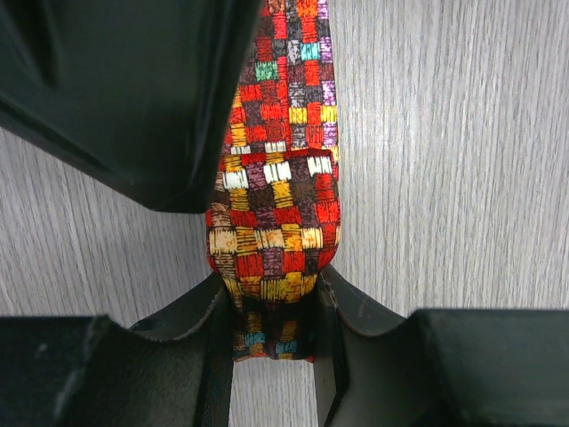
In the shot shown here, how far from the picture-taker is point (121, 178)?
6.0 centimetres

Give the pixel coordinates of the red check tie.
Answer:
(276,213)

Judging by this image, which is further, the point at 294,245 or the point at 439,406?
the point at 294,245

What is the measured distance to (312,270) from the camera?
0.106 meters

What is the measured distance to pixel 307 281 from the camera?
10.6 cm

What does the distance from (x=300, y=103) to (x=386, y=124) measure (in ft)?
0.123

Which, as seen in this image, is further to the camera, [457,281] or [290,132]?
[457,281]

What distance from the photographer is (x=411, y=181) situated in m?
0.147

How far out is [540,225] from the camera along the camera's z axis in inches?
6.08

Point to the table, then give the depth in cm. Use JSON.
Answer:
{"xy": [444, 178], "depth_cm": 14.8}

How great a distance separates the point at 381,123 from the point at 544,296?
0.376 ft

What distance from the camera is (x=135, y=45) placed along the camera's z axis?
44 mm

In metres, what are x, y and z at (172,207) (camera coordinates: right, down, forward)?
(-0.022, -0.002, 0.070)

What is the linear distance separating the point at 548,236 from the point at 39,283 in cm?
22.8

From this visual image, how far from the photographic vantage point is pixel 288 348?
114 millimetres

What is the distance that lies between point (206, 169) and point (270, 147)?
74 mm

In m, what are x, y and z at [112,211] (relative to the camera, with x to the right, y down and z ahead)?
(-0.072, -0.002, 0.145)

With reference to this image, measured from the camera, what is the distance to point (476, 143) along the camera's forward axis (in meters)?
0.145

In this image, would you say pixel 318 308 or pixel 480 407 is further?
pixel 318 308
